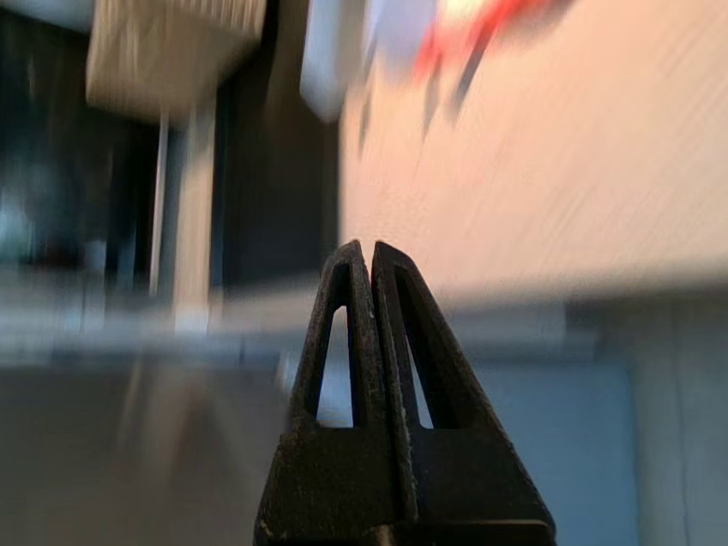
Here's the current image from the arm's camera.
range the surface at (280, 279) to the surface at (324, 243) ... 8.6 cm
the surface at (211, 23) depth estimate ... 62.9 cm
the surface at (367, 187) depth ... 47.1 cm
